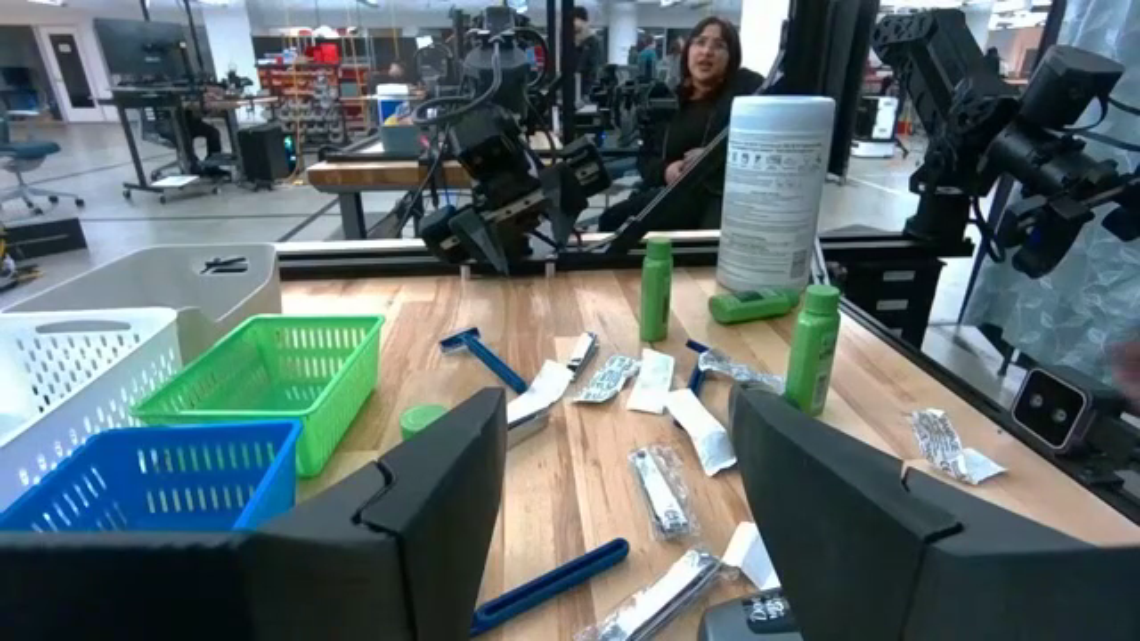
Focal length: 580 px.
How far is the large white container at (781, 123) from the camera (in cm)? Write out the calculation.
Actual span ≈ 10.5 cm
Opposite edges: (725, 188), (819, 198)
Apparent span = sqrt((819 - 725)^2 + (198 - 188)^2) = 95 px
Depth = focal length * actual span / apparent span = 580 * 10.5 / 95 = 64.1 cm
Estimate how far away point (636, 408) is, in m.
0.44
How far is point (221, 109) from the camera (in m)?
4.22
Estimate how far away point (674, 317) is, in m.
0.61
